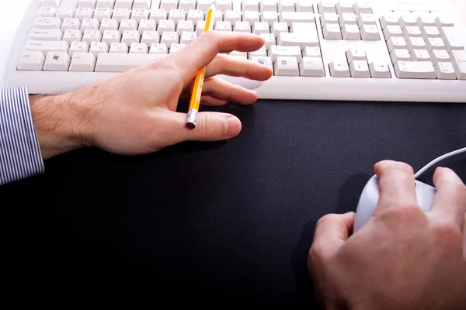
Q1. What's the depth of the yellow pencil located at (199, 80) in this frame? Tell me briefly.
A1. It's about 525 millimetres away.

Q2. If you stretched a string from the white computer mouse located at (373, 198) straight to the yellow pencil located at (199, 80), how long would it be? Tell me briefly.
A2. About 202 millimetres.

Q3. Compute the depth of the spot at pixel (16, 225) in camera coordinates. Tell me briefly.
A3. About 480 millimetres.

